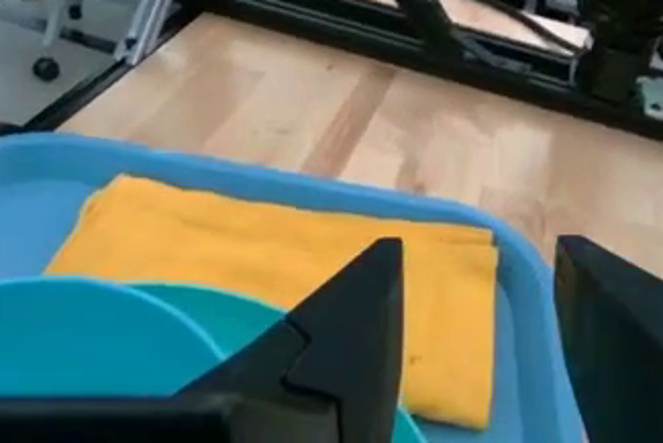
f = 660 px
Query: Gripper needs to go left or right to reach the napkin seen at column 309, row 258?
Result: left
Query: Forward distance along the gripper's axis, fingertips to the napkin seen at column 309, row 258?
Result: 22.7 centimeters
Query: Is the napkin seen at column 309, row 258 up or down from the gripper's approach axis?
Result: down
